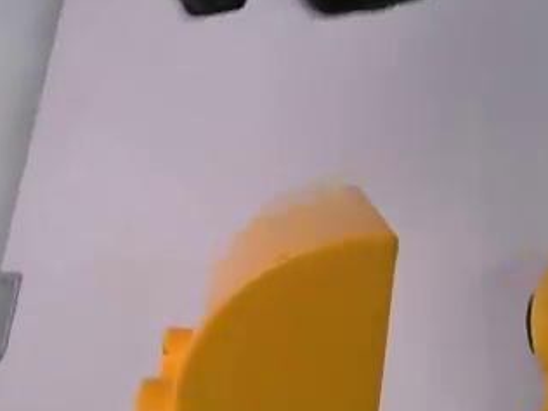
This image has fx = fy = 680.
Q1. I want the one farther from the camera, the spot at [458, 96] or the spot at [328, 202].
A1. The spot at [458, 96].

Q2. How much distance separates the camera from the spot at [160, 129]?
A2. 43.0 cm.

Q3. Determine whether the spot at [123, 136] or the spot at [241, 389] is closer to the camera.
A3. The spot at [241, 389].

Q4. i need the depth for the spot at [42, 410]
A4. 41.8 cm.

Q5. the depth at the spot at [25, 208]?
A5. 50.0 cm.

Q6. How far is the spot at [458, 96] away from the spot at [25, 208]?
A6. 33.4 cm.

